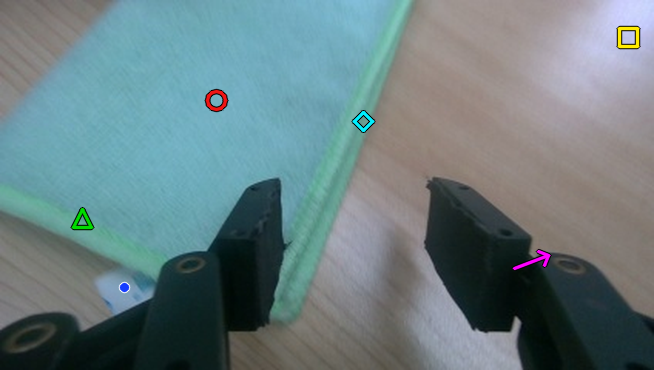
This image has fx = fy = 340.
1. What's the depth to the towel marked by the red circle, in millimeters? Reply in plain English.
The towel marked by the red circle sits 144 millimetres from the camera.
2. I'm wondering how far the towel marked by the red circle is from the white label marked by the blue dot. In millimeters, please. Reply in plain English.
The straight-line distance between the white label marked by the blue dot and the towel marked by the red circle is 81 millimetres.
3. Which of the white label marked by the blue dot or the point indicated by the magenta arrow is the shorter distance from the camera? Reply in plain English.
Out of the white label marked by the blue dot and the point indicated by the magenta arrow, closest to the camera is the point indicated by the magenta arrow.
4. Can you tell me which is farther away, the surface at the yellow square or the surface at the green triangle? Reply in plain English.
Of the two, the surface at the yellow square and the surface at the green triangle, the farther is the surface at the yellow square.
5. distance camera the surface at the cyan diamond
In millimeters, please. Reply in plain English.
The image puts the surface at the cyan diamond at a depth of 144 millimetres.
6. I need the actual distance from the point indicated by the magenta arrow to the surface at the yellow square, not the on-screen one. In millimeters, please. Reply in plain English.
The straight-line distance between the point indicated by the magenta arrow and the surface at the yellow square is 179 millimetres.
